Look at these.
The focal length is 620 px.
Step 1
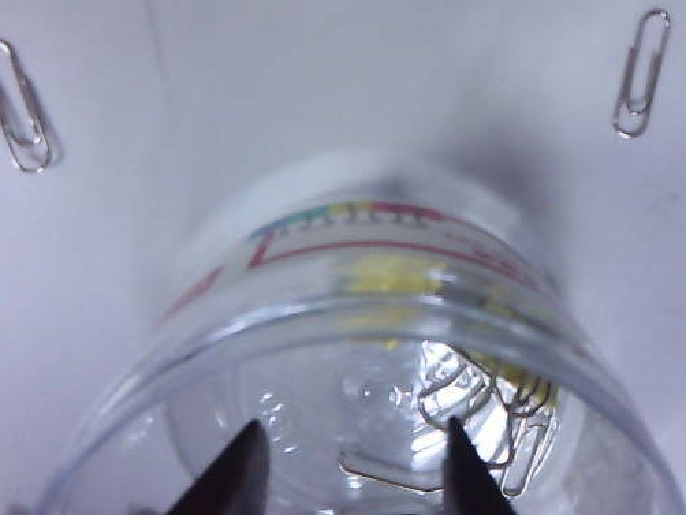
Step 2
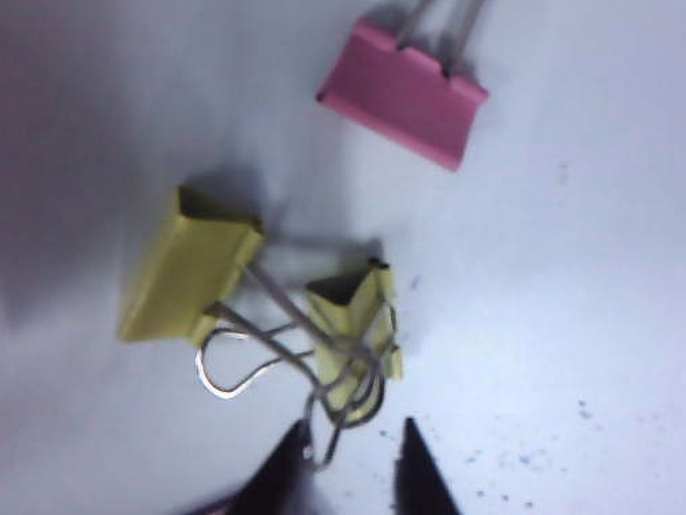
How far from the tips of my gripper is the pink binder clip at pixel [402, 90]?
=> About 5.3 cm
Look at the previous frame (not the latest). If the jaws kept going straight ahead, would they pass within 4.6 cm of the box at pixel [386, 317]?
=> Yes
